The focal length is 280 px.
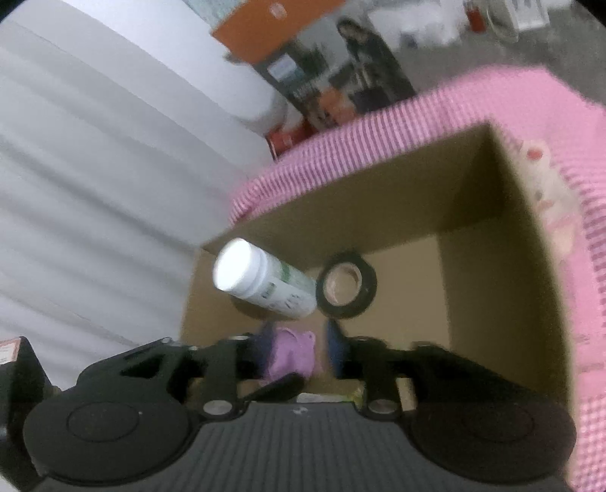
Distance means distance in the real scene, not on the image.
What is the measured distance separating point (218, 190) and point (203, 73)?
1.955ft

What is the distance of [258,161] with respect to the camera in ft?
4.705

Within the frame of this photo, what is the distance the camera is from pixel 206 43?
3.566 ft

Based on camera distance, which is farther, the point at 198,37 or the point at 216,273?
the point at 198,37

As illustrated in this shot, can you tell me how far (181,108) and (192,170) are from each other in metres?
0.316

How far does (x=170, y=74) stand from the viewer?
3.068 feet

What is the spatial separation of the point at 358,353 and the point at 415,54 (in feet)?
5.158

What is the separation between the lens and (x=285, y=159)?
1.391 ft

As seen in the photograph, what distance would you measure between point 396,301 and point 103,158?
120.4 cm

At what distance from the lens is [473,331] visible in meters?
0.195

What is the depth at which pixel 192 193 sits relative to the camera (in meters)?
1.220

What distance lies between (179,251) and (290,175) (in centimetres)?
94.3

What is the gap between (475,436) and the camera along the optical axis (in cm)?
4.2

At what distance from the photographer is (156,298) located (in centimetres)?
105.7

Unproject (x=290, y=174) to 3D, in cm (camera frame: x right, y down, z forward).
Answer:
(-2.0, -12.5, 41.0)

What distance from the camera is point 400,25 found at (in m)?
1.054

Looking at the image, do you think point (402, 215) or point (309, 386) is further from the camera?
point (309, 386)

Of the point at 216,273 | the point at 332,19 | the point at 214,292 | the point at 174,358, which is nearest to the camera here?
the point at 174,358

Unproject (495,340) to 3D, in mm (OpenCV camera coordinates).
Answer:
(153, 65, 179)

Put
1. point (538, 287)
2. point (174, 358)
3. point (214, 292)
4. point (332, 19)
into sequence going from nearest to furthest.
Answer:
point (174, 358) → point (538, 287) → point (214, 292) → point (332, 19)

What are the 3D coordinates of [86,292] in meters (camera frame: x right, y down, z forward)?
(-0.808, 0.128, 0.816)

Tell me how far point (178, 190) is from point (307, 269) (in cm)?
106.3
